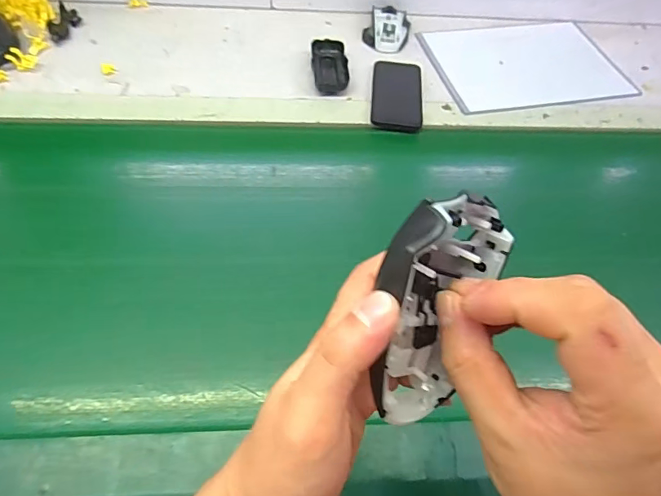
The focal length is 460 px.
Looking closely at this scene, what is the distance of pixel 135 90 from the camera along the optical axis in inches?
25.47

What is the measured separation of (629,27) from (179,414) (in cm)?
95.4

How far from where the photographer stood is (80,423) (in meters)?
0.413

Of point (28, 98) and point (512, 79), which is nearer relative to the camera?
point (28, 98)

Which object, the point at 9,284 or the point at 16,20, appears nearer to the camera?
the point at 16,20

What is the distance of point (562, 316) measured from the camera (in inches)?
6.38

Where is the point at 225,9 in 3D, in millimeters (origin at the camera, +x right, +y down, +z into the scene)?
(-177, -402, 772)

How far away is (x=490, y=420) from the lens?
0.197 metres

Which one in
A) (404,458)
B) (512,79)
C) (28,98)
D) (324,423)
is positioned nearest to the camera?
(324,423)

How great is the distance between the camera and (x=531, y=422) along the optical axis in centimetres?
18.8

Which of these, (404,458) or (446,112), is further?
(446,112)

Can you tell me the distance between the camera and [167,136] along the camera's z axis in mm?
745

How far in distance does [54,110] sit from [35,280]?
0.610 m

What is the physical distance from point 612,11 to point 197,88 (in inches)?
28.68

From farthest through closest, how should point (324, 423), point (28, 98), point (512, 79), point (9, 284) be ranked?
point (9, 284), point (512, 79), point (28, 98), point (324, 423)

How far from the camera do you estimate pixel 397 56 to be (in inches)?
28.75

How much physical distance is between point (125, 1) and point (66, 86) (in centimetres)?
21.0

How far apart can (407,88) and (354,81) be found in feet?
0.263

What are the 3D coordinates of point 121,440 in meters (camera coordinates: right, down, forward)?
(-0.184, 0.170, 0.405)

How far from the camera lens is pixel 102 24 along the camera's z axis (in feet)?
2.368

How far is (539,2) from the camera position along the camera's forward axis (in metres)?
0.786

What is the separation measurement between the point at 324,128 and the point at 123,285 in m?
0.787

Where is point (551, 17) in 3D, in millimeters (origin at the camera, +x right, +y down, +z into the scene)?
(392, -410, 815)
